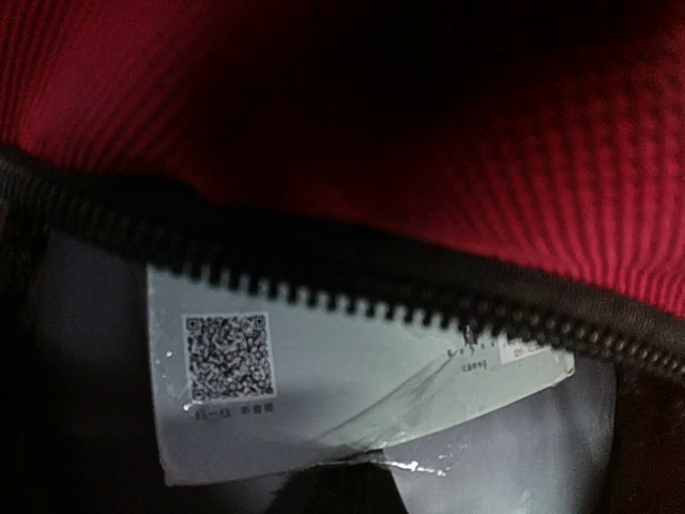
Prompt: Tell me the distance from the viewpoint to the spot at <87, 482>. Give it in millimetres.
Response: 69

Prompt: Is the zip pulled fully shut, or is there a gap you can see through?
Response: It is open, with a gap showing what is behind it.

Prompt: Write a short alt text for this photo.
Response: A pale printed sheet with a QR code shows beneath a dark zip edge and ribbed red fabric.

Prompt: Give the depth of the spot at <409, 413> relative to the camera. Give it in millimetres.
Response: 95

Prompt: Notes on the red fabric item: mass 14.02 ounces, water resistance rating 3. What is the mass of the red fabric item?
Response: 14.02 ounces

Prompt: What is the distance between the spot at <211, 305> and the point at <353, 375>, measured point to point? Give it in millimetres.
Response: 41

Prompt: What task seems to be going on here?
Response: Possibly reaching into or packing a zipped bag.

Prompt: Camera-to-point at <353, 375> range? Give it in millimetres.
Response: 93

